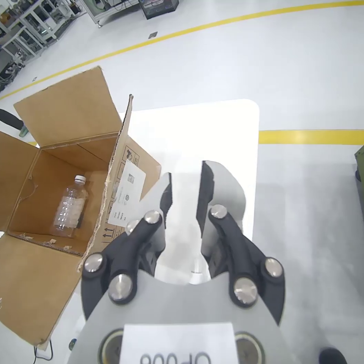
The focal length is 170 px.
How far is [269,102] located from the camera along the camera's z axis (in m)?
1.092

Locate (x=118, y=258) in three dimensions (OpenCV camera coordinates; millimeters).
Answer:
(-27, 32, 70)

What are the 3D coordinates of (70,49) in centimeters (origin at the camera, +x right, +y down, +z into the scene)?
(-208.2, -243.9, 282.8)

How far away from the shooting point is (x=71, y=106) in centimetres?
32.9

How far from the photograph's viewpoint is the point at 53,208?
0.477 meters

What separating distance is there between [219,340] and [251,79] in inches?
60.87

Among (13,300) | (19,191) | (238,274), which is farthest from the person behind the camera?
(19,191)

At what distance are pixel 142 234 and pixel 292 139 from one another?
1.124m

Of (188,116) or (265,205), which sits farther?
(265,205)

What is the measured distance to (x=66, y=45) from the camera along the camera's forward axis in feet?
9.802

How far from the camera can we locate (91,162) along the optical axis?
0.491 m

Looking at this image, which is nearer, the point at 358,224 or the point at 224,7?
the point at 358,224

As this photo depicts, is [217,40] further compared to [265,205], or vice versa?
[217,40]

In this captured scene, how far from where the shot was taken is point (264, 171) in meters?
0.930

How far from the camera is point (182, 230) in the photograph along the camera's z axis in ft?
1.271

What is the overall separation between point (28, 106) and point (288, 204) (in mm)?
1064

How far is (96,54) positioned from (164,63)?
4.658 feet

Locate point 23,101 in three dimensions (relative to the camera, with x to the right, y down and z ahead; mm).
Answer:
(-364, -184, 356)

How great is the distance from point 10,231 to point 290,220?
3.458 feet

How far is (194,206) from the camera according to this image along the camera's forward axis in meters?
0.395

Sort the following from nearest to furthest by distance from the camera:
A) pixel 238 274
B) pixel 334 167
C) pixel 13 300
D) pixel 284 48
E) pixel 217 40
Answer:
pixel 238 274, pixel 13 300, pixel 334 167, pixel 284 48, pixel 217 40

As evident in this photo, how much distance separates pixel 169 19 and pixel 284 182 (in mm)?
2554

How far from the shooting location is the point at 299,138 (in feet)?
3.017
